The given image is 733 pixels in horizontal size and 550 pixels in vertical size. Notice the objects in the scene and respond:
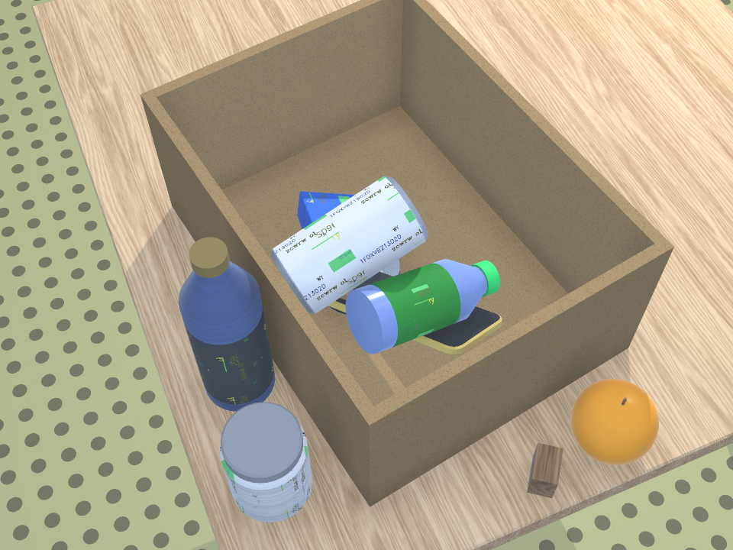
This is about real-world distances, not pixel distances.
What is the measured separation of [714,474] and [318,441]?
1.034m

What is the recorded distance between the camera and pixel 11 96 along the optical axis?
7.130 feet

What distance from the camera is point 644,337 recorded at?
3.073ft

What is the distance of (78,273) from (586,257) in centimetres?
127.3

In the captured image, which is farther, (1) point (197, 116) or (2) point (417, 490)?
(1) point (197, 116)

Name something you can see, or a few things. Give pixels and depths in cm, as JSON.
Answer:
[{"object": "can", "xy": [350, 244], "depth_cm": 77.6}, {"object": "bottle", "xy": [226, 328], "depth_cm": 77.1}]

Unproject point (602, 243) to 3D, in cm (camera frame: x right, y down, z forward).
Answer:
(21.4, -2.9, 86.2)

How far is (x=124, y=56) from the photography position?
116.1cm

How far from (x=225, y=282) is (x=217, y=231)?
12.8 cm

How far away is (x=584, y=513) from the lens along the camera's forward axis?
1619mm

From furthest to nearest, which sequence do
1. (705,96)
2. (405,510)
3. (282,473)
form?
(705,96), (405,510), (282,473)

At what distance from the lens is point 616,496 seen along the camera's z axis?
64.40 inches

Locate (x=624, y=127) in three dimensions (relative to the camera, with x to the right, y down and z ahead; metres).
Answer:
(0.297, -0.169, 1.091)

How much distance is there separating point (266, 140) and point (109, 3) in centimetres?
35.7

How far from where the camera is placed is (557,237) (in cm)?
92.9

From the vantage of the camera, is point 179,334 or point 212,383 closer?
point 212,383

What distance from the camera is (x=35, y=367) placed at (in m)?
1.782

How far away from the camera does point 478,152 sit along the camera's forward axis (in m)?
0.990
